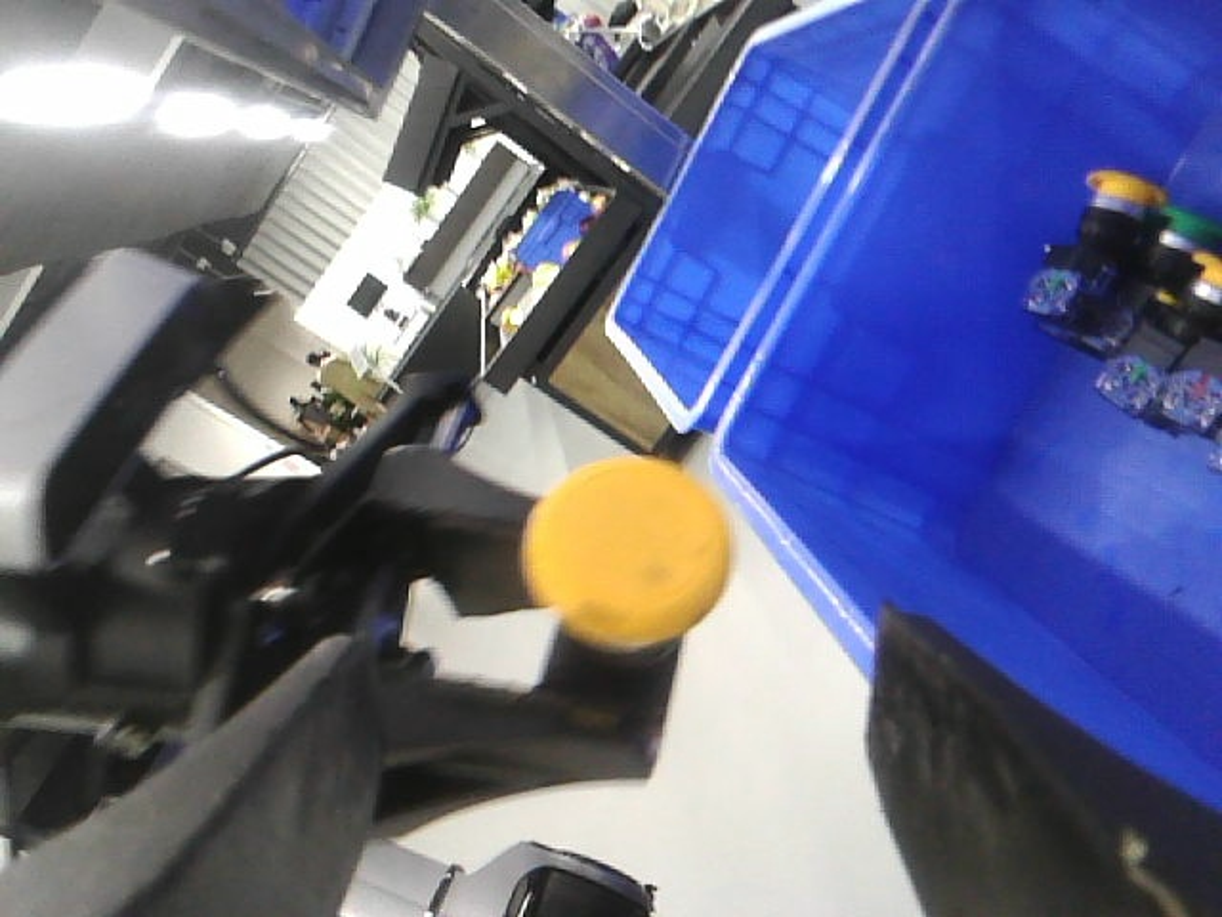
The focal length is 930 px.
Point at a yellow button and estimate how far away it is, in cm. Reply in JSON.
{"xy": [625, 545], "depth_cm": 17.3}
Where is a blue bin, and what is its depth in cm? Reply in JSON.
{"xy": [927, 457], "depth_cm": 54.6}
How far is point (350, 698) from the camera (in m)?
0.10
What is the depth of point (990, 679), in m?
0.10
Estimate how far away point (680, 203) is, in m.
0.93
